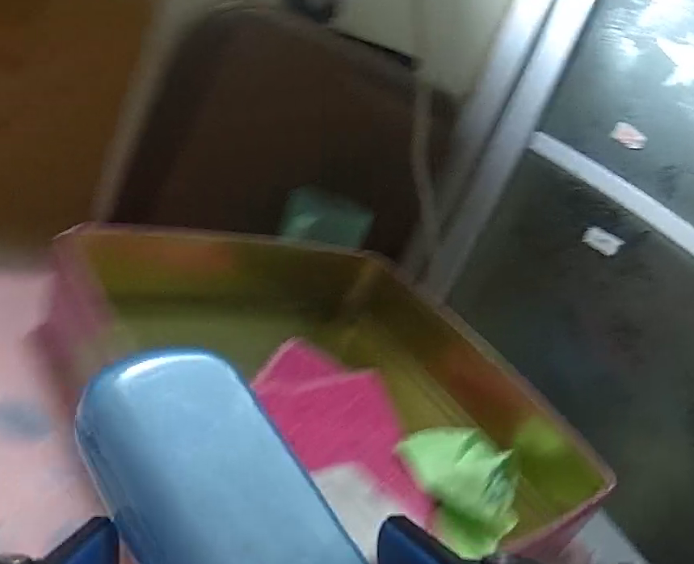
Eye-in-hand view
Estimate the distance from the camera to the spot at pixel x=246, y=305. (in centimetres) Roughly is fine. 49
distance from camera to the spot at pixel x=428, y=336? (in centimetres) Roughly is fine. 51
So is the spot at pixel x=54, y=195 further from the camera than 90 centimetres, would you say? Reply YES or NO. NO
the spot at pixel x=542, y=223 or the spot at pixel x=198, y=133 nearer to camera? spot at pixel x=198, y=133
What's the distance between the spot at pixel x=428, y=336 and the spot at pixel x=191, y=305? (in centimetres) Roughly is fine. 20
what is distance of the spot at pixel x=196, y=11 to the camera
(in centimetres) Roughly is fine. 44
